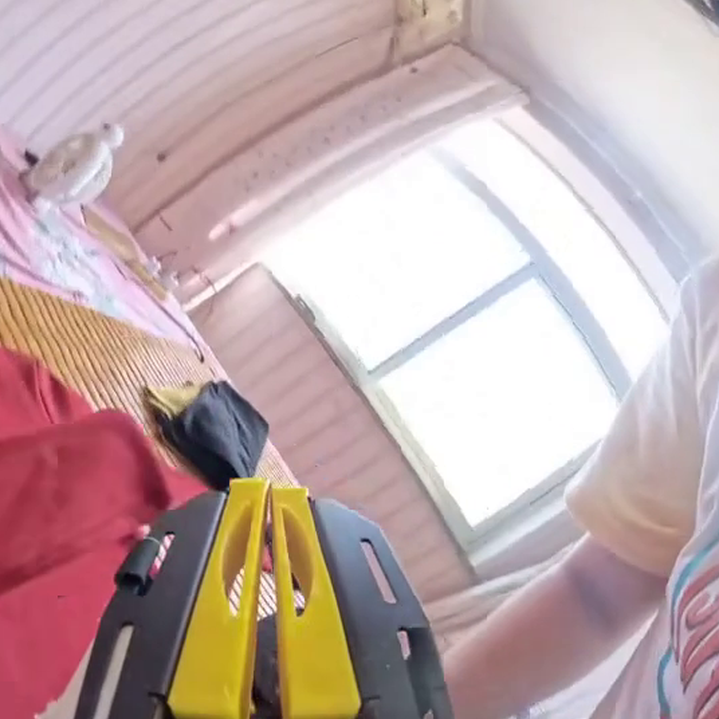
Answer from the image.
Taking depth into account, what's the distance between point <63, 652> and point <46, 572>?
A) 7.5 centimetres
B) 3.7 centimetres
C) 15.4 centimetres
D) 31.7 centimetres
A) 7.5 centimetres
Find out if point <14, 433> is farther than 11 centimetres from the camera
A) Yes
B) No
A) Yes
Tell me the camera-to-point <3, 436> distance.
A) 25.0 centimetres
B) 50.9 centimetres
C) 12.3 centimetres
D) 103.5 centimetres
A) 25.0 centimetres
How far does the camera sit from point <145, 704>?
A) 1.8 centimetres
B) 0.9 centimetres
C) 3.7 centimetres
C) 3.7 centimetres
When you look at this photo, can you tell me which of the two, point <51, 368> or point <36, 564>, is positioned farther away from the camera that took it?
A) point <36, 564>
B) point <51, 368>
B) point <51, 368>
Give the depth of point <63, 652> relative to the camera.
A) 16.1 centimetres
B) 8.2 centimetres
A) 16.1 centimetres
